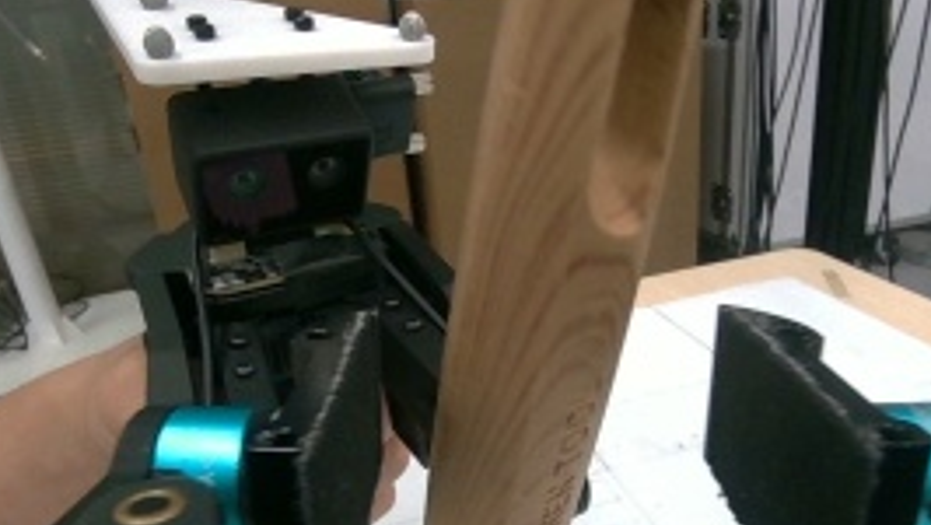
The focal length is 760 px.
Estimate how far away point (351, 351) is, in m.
0.092
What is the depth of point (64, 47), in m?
2.118
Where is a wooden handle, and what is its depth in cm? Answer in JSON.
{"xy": [596, 47], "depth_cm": 7.3}
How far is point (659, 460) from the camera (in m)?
0.434
